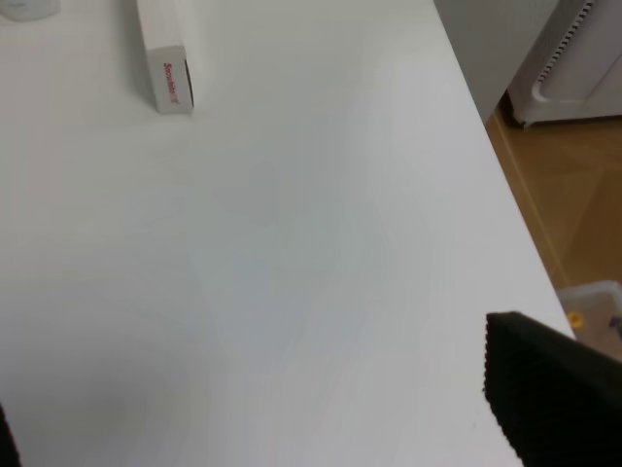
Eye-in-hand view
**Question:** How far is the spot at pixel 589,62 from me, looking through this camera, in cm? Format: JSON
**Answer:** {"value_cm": 118.0}

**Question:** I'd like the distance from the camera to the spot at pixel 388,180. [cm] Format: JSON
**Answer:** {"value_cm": 43.7}

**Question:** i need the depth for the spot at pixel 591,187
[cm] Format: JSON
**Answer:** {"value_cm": 139.4}

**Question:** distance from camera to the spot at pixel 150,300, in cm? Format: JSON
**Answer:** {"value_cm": 38.4}

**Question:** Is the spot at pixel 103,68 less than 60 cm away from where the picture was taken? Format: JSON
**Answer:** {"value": true}

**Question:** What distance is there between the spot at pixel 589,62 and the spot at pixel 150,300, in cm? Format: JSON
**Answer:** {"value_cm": 109.6}

